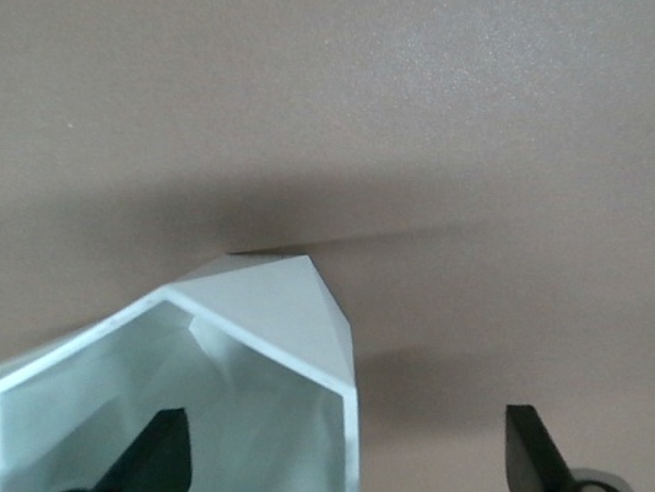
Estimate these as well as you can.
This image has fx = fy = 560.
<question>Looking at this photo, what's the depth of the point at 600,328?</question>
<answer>~210 mm</answer>
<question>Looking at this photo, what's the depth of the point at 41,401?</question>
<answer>~150 mm</answer>
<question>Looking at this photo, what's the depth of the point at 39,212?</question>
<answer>~220 mm</answer>
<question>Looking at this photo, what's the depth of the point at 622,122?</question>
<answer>~193 mm</answer>
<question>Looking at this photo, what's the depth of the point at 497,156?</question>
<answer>~200 mm</answer>
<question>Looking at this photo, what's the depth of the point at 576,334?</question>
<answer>~211 mm</answer>
